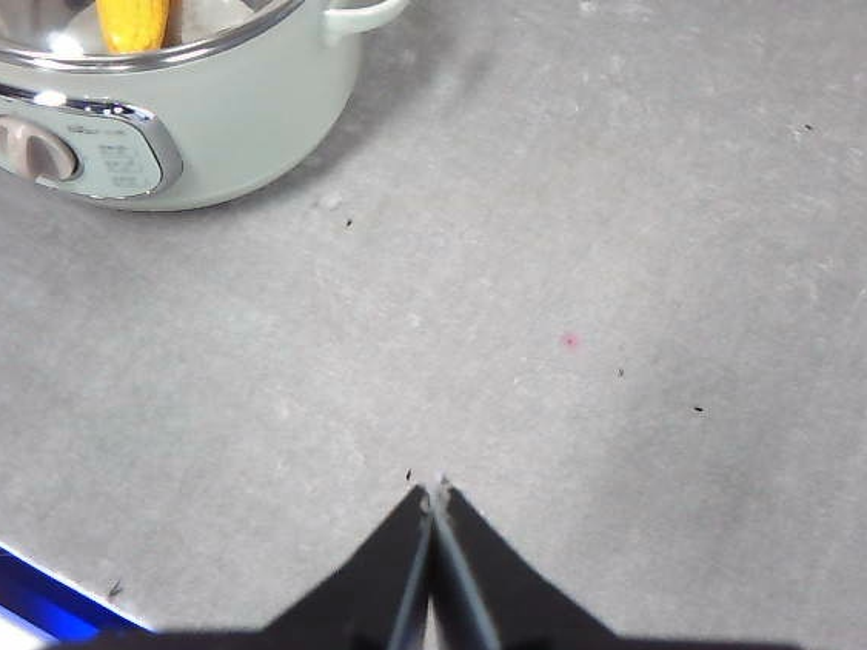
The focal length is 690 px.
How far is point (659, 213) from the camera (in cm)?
47.6
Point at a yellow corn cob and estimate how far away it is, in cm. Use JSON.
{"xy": [131, 23], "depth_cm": 38.3}
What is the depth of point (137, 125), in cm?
32.5
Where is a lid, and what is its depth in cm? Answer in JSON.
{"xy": [56, 34], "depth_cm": 41.9}
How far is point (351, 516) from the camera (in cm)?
38.9
